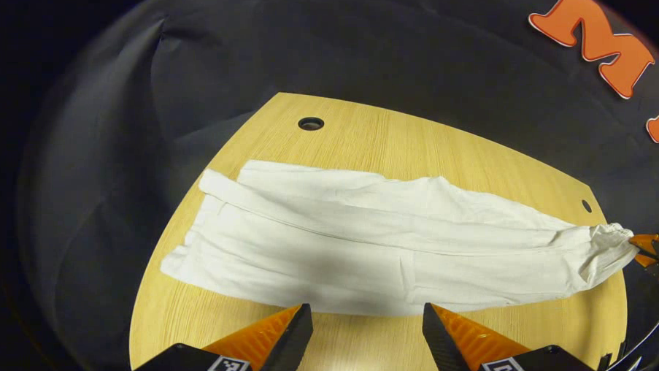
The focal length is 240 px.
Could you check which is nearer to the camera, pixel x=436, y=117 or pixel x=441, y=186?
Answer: The nearer one is pixel x=441, y=186.
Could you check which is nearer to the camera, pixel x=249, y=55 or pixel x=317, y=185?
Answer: The nearer one is pixel x=317, y=185.
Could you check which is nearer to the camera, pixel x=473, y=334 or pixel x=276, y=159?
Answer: The nearer one is pixel x=473, y=334.
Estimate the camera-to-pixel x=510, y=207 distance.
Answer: Pixel x=510, y=207 sits about 0.262 meters away.
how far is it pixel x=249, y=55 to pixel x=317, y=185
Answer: It comes to 0.462 meters.
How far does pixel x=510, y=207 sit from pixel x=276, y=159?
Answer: Approximately 0.345 meters.
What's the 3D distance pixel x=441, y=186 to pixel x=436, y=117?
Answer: They're about 0.278 meters apart.
